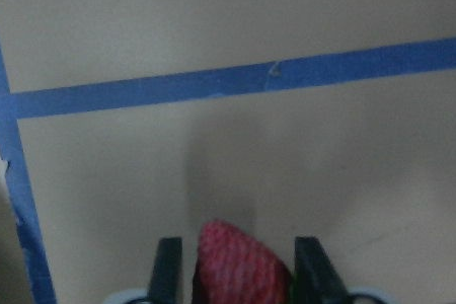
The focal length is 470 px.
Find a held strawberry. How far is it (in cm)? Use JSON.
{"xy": [241, 290], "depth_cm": 13.9}
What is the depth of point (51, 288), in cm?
18.5
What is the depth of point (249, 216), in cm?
16.7
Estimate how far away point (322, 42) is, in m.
0.15
